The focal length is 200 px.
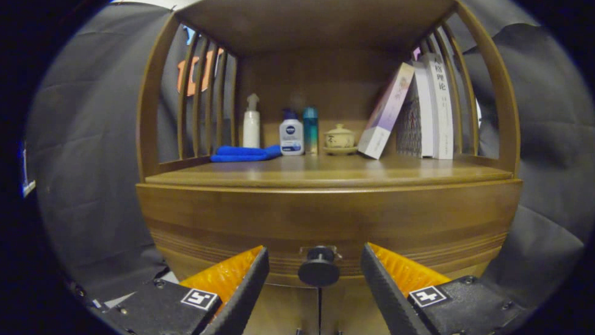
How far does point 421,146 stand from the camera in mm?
330

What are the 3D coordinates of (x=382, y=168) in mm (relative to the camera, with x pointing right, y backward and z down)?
(110, -239, 2)

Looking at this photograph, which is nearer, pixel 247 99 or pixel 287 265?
pixel 287 265

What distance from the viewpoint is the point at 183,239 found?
0.220 meters

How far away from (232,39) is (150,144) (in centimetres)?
38.5

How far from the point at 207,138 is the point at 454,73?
1.884 feet

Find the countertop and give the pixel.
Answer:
(328, 175)

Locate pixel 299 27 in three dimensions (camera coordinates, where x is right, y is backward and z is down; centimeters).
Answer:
(-0.7, -36.0, -39.6)

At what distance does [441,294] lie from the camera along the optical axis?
0.050m

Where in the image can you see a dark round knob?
(319, 267)

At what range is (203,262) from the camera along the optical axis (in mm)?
218

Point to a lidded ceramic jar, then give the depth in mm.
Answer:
(340,137), 428 mm

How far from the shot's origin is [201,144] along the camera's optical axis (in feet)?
1.320

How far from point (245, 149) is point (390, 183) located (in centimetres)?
32.3

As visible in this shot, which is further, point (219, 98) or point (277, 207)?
point (219, 98)

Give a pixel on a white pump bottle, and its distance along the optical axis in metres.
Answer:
(251, 125), 0.507 metres

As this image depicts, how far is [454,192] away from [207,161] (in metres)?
0.448

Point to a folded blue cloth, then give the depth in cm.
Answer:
[244, 153], 41.1 cm

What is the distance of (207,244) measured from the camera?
0.212 metres

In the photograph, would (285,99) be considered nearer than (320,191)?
No

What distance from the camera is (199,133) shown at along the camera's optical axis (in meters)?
0.387

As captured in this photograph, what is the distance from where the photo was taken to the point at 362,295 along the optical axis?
182 millimetres
